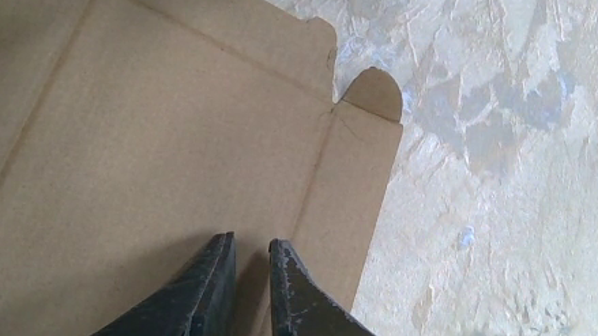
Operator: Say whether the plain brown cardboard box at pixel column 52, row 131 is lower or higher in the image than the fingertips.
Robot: higher
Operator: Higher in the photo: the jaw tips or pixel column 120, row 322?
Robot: the jaw tips
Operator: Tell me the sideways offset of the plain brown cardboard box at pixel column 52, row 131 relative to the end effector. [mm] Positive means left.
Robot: 52
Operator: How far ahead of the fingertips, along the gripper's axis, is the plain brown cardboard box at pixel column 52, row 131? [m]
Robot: 0.019
